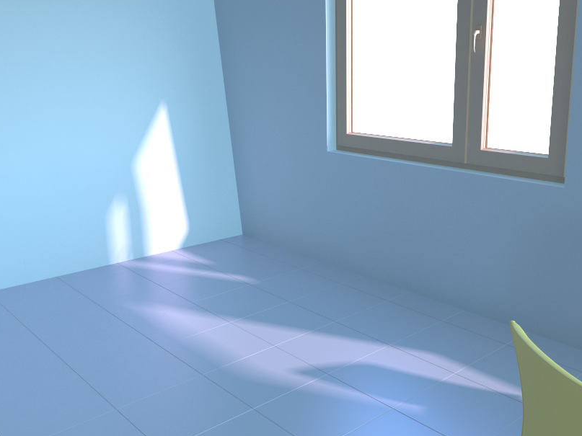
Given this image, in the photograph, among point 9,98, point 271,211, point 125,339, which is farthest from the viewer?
point 271,211

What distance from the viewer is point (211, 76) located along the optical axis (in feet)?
14.6

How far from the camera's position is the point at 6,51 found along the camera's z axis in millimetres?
3581

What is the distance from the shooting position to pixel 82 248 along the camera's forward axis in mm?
3979

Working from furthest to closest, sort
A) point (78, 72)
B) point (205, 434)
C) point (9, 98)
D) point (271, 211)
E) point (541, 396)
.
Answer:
point (271, 211)
point (78, 72)
point (9, 98)
point (205, 434)
point (541, 396)

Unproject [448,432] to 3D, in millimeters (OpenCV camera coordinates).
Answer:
(551, 753, 2264)

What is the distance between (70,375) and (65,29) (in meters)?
2.13

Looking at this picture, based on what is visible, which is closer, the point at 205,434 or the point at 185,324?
the point at 205,434

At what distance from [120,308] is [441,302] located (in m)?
1.69

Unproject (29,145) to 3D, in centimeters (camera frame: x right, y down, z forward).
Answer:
(-151, -42, 370)

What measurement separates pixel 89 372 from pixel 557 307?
2075mm

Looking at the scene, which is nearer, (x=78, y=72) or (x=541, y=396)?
(x=541, y=396)

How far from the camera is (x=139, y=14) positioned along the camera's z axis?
161 inches

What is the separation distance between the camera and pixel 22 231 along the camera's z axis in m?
3.74

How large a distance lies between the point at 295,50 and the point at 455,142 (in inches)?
48.8

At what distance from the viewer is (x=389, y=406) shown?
2437 millimetres

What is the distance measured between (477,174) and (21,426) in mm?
2232

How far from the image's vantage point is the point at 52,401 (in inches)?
99.3

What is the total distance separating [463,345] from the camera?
290 cm

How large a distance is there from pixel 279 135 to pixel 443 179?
4.29 feet

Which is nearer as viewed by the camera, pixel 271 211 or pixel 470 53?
pixel 470 53

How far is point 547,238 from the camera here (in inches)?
112

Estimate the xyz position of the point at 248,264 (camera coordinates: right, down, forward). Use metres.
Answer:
(-0.27, 0.29, 4.04)
